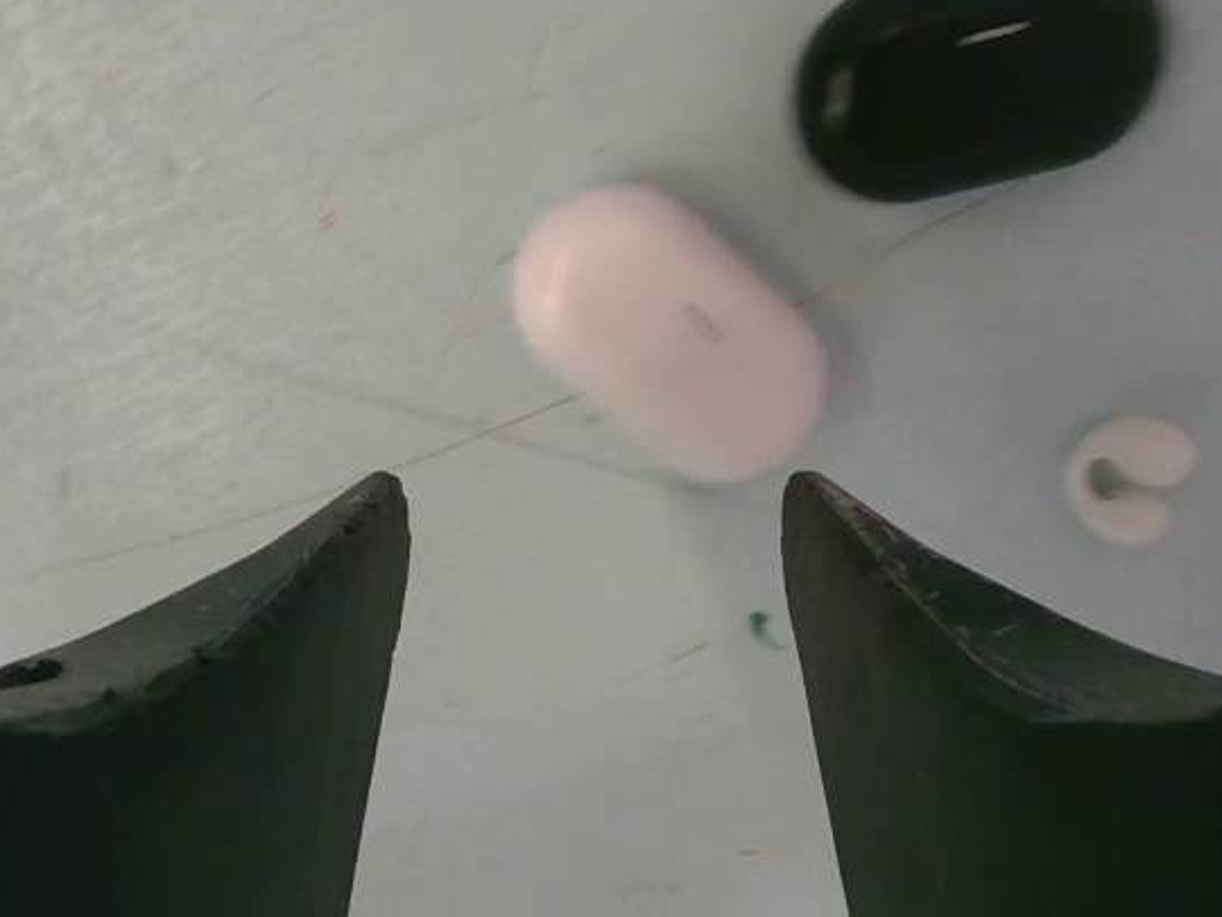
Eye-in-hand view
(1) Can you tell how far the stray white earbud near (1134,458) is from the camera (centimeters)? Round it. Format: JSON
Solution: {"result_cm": 21}
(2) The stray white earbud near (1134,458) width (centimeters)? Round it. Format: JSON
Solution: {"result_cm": 2}
